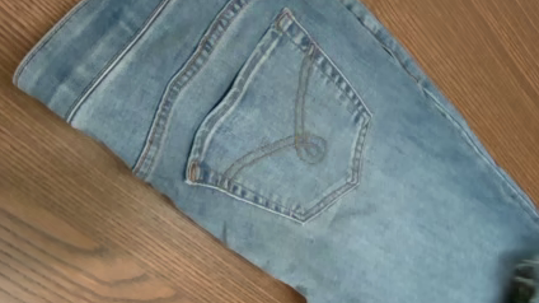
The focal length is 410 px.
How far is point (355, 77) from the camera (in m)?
0.348
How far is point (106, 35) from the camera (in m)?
0.279
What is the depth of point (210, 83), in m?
0.310
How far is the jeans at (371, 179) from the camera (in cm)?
38.0
